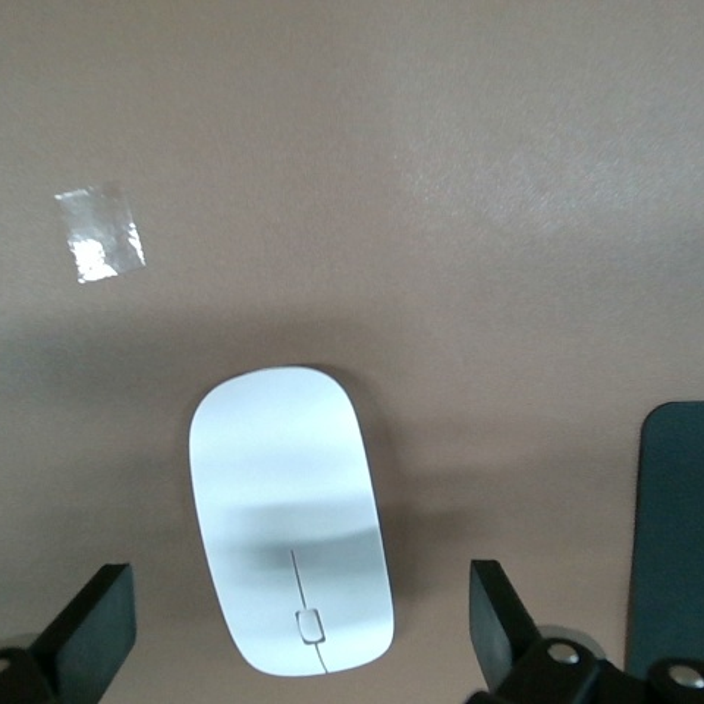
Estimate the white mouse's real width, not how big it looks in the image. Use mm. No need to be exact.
59
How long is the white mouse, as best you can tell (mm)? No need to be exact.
112
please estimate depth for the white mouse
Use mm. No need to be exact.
189
